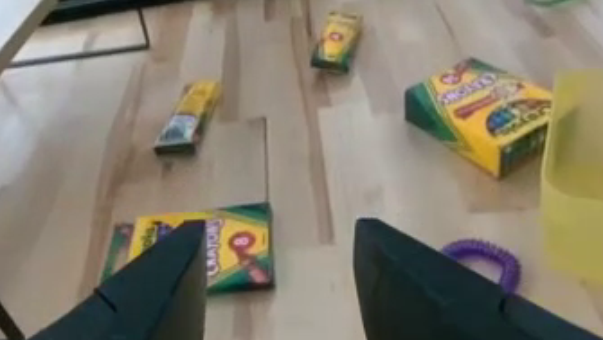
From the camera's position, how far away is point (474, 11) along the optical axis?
60.5 cm

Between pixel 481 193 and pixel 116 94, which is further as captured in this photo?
pixel 116 94

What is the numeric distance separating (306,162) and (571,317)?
20.5 cm

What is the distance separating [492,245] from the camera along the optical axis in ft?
1.207

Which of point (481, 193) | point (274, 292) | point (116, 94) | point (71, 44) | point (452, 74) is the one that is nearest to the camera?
point (274, 292)

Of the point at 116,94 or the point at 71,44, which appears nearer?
the point at 116,94

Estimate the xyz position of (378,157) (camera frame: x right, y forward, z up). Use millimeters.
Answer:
(57, 453, 10)

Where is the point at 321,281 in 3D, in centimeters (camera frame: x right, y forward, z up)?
(1.1, 36.9, -6.9)

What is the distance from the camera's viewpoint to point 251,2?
69.6 centimetres

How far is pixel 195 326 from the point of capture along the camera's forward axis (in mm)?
87

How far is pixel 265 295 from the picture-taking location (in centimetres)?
36.4

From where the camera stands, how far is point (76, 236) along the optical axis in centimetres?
42.4

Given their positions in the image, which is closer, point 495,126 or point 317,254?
point 317,254

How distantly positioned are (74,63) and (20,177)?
0.199 metres

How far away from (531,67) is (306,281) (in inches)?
11.43

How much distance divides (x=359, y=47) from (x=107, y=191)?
0.283m

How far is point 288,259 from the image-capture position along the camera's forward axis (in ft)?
1.266

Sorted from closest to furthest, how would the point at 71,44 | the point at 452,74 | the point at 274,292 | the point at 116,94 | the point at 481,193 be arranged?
the point at 274,292 → the point at 481,193 → the point at 452,74 → the point at 116,94 → the point at 71,44

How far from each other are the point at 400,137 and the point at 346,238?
11.2 centimetres

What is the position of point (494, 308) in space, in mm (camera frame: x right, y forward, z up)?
(23, 75, -17)

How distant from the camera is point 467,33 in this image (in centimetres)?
57.6

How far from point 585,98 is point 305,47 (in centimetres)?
27.7

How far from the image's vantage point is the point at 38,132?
1.774ft
